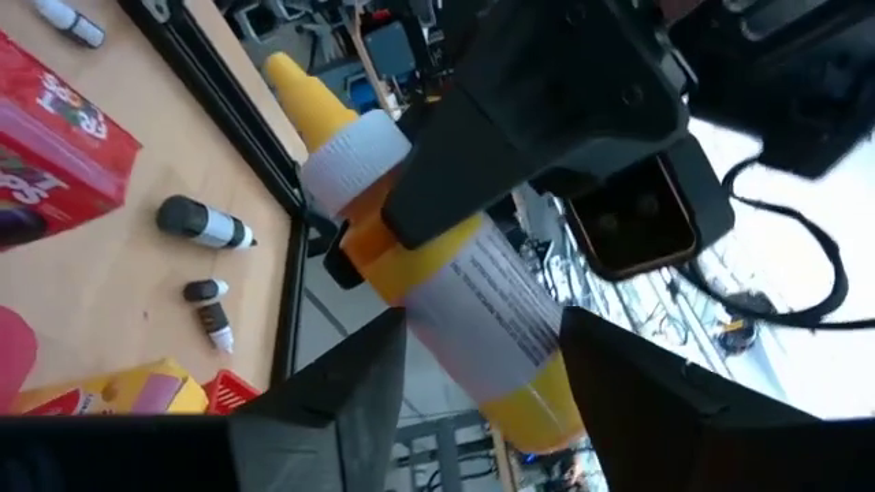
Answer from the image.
Horizontally in the photo, is the path from the small bottle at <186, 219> to the white cap at <369, 145> to the right or to the left?
Options: left | right

right

Is the white cap at <369, 145> a place that the small bottle reaches by moving closer to the camera or farther from the camera?
Options: farther | closer

closer

